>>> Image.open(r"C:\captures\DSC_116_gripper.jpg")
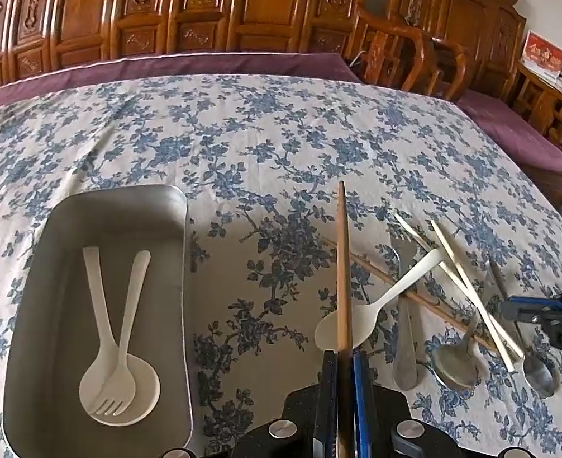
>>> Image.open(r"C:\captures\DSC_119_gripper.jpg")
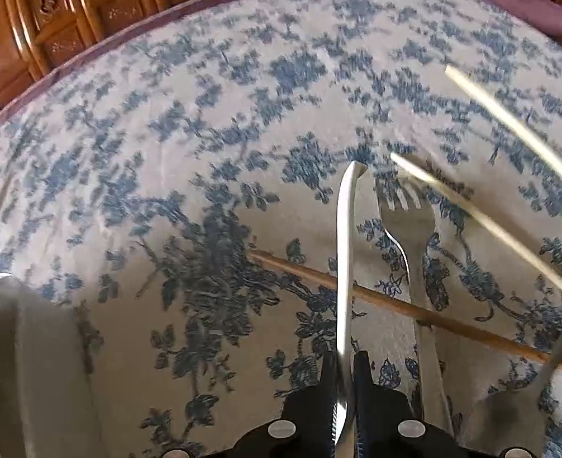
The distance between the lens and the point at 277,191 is 20.4 centimetres.
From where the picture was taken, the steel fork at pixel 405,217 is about 16.0 centimetres away.
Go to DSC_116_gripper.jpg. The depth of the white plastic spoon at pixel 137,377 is 19.7 centimetres.
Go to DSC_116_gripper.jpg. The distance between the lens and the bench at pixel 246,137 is 44.8 centimetres.
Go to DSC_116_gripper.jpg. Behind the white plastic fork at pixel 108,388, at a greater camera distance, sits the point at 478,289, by 11.5 centimetres.
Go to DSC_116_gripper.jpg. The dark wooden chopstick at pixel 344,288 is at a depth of 14.8 centimetres.
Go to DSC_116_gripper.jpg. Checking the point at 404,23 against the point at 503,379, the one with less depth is the point at 503,379.
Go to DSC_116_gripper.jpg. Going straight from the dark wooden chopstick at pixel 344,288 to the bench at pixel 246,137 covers 34.3 centimetres.
